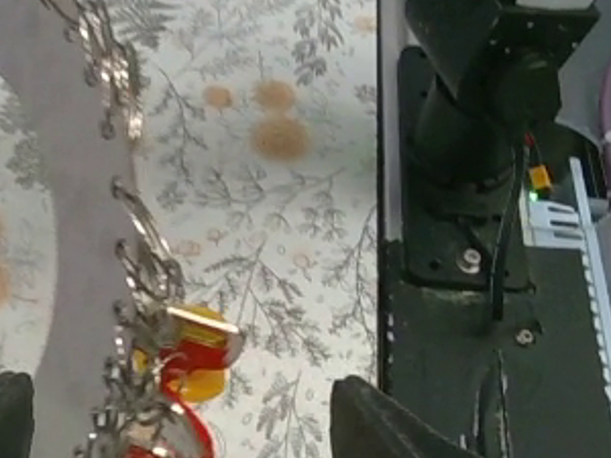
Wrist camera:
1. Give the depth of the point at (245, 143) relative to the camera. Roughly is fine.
Approx. 0.53 m.
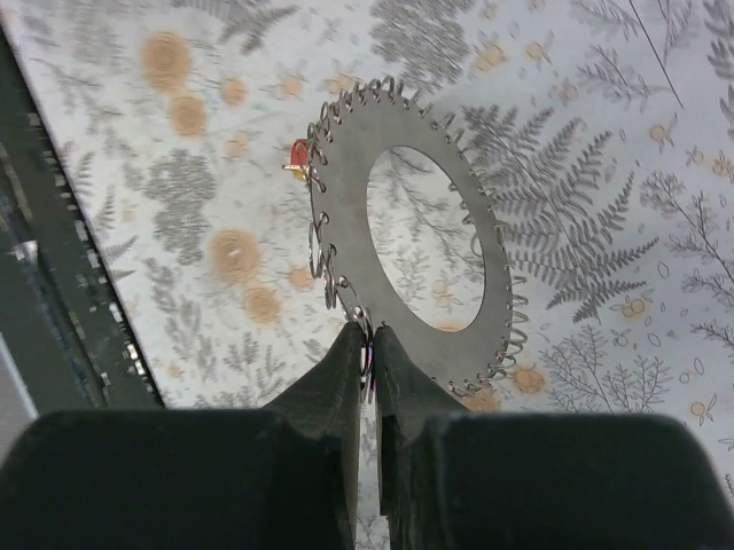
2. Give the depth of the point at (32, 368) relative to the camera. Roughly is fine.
Approx. 0.38 m.
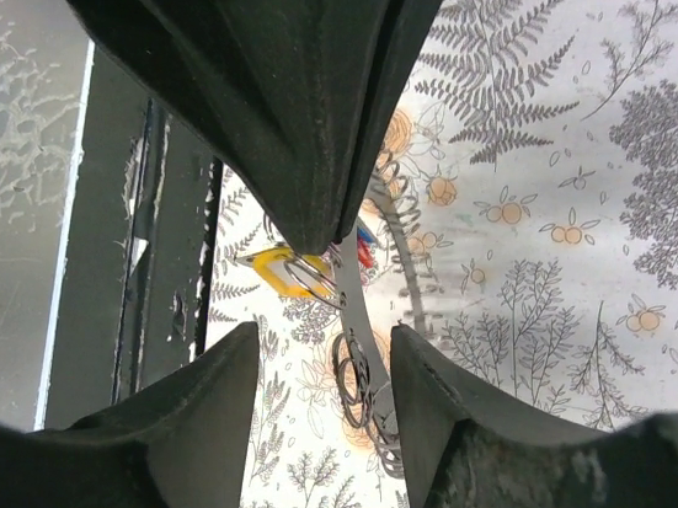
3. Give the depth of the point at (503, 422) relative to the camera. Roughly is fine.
Approx. 0.07 m.
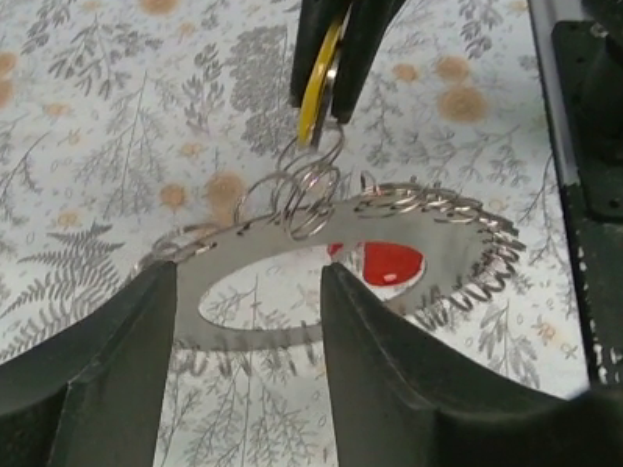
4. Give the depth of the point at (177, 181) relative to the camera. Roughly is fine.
Approx. 0.46 m.
